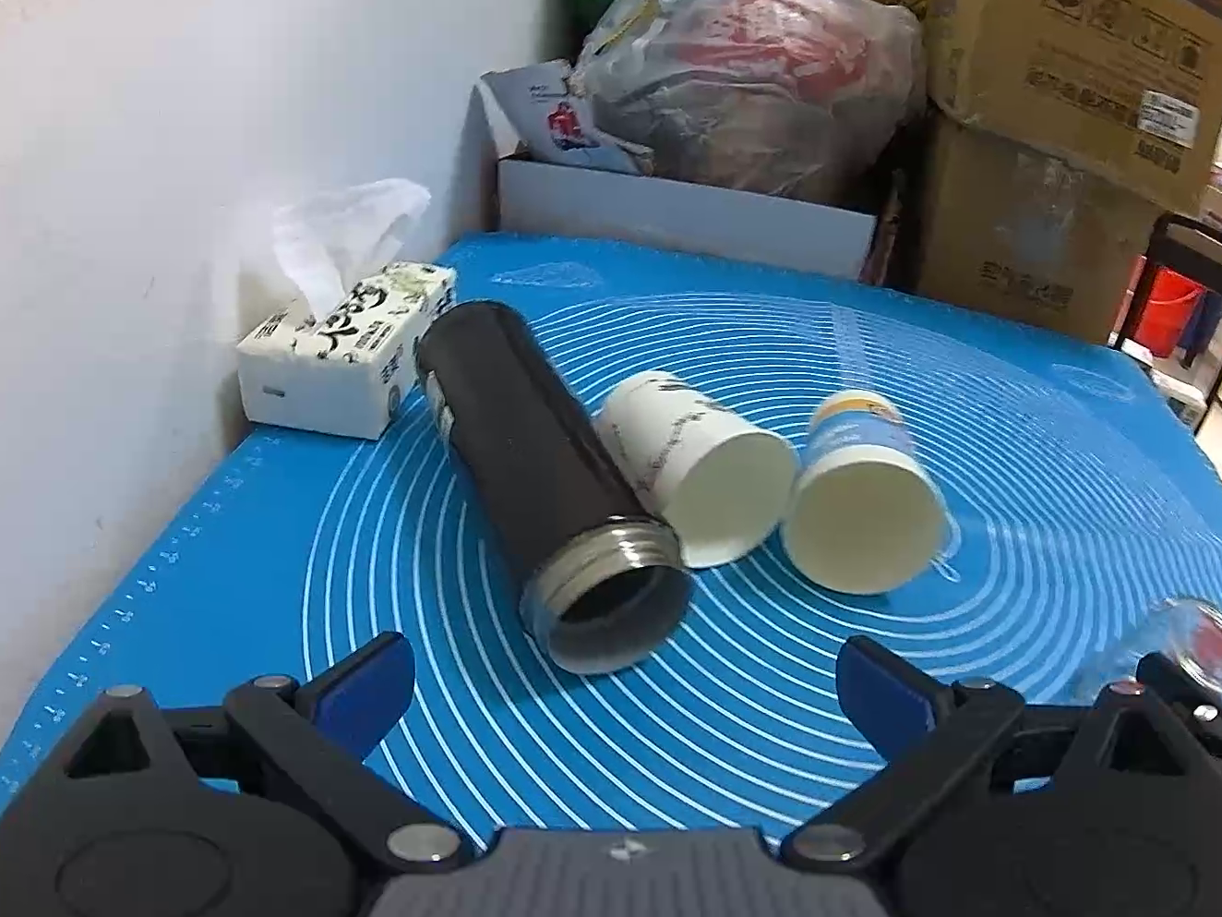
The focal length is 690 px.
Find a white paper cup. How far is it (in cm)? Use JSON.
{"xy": [711, 472], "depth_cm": 27.7}
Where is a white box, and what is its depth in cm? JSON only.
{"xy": [557, 201], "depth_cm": 64.2}
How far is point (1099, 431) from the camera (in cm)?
44.7
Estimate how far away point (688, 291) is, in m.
0.56
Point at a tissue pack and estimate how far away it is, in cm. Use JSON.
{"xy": [341, 372], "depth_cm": 33.6}
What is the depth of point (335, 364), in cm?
33.4
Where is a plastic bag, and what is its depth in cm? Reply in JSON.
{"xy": [772, 84], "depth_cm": 58.8}
